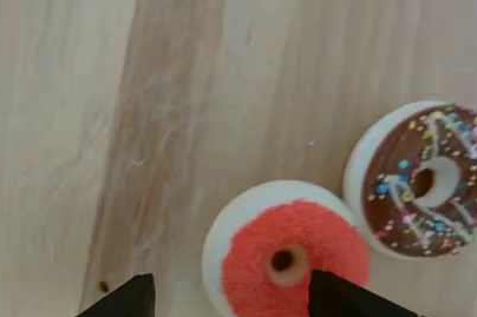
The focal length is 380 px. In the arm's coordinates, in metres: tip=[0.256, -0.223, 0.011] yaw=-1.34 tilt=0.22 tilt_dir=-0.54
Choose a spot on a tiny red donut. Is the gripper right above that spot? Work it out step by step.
Tiny red donut: at (286, 261)
Where the gripper would land: (226, 278)
Error right in the picture ≈ 0.018 m
Error up in the picture ≈ 0.005 m
Picture right, in the arm's axes = (cos(yaw), sin(yaw)) = (cos(-1.34), sin(-1.34)) = (0.229, -0.973)
Picture up, in the arm's axes = (-sin(yaw), cos(yaw)) = (0.973, 0.229)
Move = error right × picture right + error up × picture up = 0.018 × (0.229, -0.973) + 0.005 × (0.973, 0.229) = (0.009, -0.016) m
Goal = tip + move = (0.256, -0.223) + (0.009, -0.016) = (0.265, -0.239) m
Length of the move = √(0.009² + (-0.016)²) = 0.018 m
Lined up (within 0.02 m)? 0.018 < 0.02, so yes
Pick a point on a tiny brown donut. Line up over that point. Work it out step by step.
Tiny brown donut: at (426, 179)
Where the gripper would land: (226, 278)
Error right in the picture ≈ 0.067 m
Error up in the picture ≈ 0.027 m
Picture right, in the arm's axes = (cos(yaw), sin(yaw)) = (cos(-1.34), sin(-1.34)) = (0.229, -0.973)
Picture up, in the arm's axes = (-sin(yaw), cos(yaw)) = (0.973, 0.229)
Move = error right × picture right + error up × picture up = 0.067 × (0.229, -0.973) + 0.027 × (0.973, 0.229) = (0.042, -0.059) m
Goal = tip + move = (0.256, -0.223) + (0.042, -0.059) = (0.298, -0.282) m
Length of the move = √(0.042² + (-0.059)²) = 0.072 m
Already lined up (within 0.02 m)? 0.072 ≥ 0.02, so no
